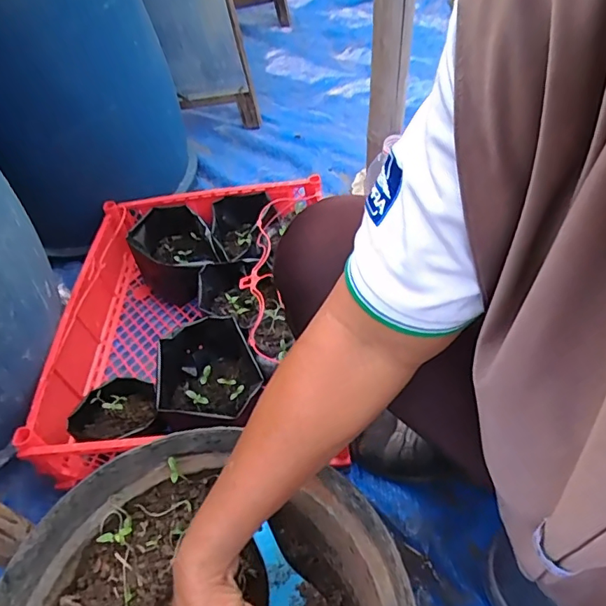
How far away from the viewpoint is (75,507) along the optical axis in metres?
0.446

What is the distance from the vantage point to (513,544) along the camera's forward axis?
1.135 feet

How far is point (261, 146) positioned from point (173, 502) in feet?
3.011

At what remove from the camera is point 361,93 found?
1368mm

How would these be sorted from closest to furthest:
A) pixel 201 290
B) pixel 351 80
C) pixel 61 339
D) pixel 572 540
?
1. pixel 572 540
2. pixel 61 339
3. pixel 201 290
4. pixel 351 80

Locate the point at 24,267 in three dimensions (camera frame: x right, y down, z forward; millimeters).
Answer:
(-366, -46, 657)

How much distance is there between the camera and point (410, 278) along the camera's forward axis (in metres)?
0.271

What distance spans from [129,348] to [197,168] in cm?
48.6

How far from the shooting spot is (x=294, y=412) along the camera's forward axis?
332 mm

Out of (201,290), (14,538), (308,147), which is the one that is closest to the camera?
(14,538)

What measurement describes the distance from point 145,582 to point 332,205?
0.371m

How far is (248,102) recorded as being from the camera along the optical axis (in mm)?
1207

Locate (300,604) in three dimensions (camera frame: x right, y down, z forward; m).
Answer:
(-0.002, 0.295, 0.490)

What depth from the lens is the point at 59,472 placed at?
65.4 cm

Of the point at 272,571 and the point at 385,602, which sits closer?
the point at 385,602

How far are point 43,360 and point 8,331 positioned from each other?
0.092 metres

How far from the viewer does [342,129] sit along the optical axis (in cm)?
128.2

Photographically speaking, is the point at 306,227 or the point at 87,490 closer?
the point at 306,227

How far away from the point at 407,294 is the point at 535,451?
0.111 metres

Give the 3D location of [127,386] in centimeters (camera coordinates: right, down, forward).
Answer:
(-25.4, 12.1, 72.2)

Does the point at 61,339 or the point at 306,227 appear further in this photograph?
the point at 61,339

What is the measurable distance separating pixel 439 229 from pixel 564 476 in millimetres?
148

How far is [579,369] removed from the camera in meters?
0.226
